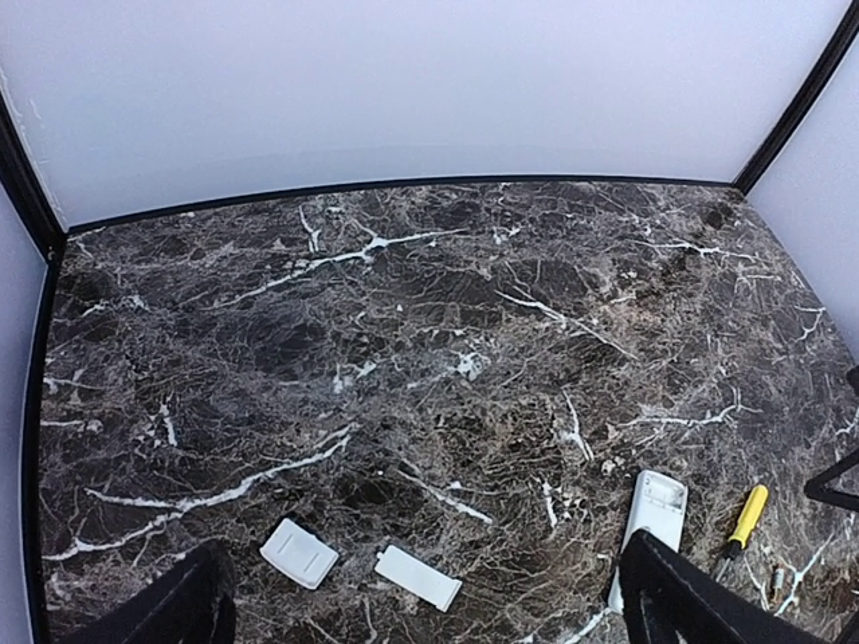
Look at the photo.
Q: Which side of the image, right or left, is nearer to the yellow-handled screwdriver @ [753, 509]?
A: Right.
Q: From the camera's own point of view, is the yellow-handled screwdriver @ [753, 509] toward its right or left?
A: Right.
